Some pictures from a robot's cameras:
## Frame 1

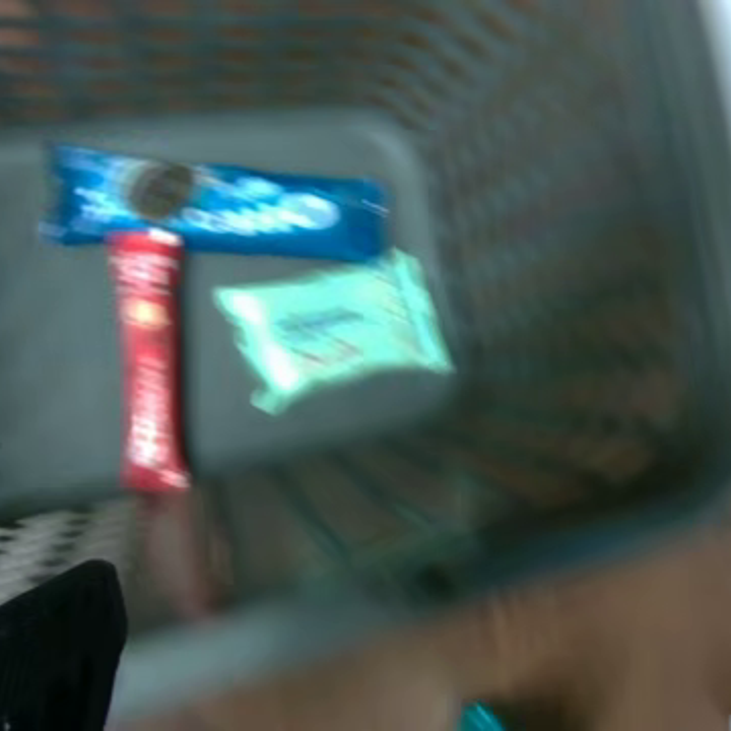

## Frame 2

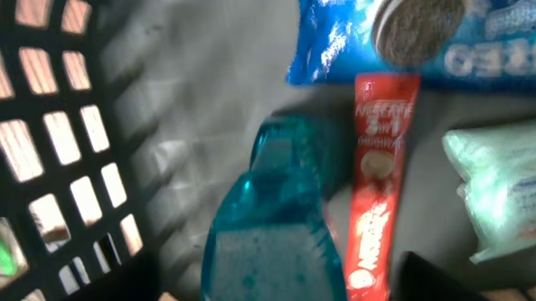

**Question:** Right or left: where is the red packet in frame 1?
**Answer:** Left

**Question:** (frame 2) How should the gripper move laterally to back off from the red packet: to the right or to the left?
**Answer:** Left

